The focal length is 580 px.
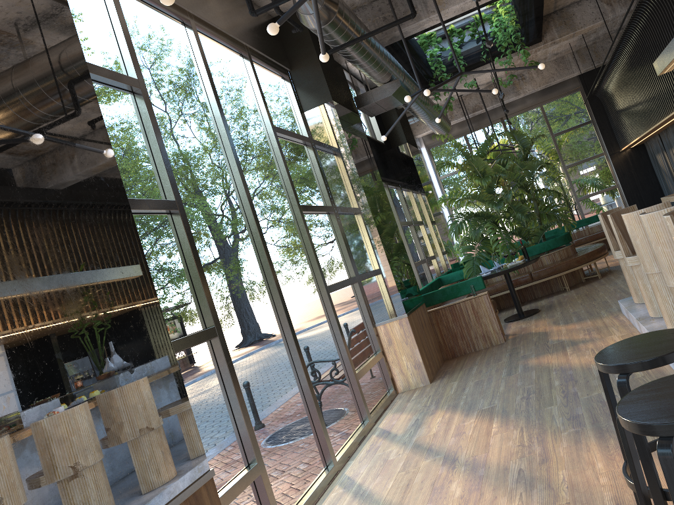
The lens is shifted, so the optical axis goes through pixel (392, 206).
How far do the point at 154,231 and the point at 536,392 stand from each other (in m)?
3.12

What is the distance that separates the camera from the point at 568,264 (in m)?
9.25

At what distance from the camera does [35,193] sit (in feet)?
6.90

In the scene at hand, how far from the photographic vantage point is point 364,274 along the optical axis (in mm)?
6409

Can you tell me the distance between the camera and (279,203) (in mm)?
5254

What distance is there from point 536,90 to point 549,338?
817 cm

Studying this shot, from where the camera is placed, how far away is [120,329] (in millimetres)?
2264

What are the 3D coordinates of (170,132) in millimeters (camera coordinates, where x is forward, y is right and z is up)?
(3949, -1501, 496)

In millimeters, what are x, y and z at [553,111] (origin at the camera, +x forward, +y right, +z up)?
(13939, 3840, 2253)

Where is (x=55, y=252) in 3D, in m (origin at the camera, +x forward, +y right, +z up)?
(2.10, -1.21, -0.17)

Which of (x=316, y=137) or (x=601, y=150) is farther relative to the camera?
(x=601, y=150)

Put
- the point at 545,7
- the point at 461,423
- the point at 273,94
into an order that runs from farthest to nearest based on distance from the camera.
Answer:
1. the point at 545,7
2. the point at 273,94
3. the point at 461,423

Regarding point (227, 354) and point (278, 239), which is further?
point (278, 239)

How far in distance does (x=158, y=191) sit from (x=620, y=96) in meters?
10.1

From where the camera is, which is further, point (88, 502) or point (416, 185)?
point (416, 185)

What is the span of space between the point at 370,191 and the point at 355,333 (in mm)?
1654

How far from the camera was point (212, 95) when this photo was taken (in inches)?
183

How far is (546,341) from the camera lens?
6309mm

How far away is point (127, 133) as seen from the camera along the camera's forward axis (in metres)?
3.49

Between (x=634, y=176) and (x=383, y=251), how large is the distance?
8974 millimetres

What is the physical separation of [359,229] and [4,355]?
15.5ft

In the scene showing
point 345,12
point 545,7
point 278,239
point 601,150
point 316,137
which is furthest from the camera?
point 601,150

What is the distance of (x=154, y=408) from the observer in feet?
7.50
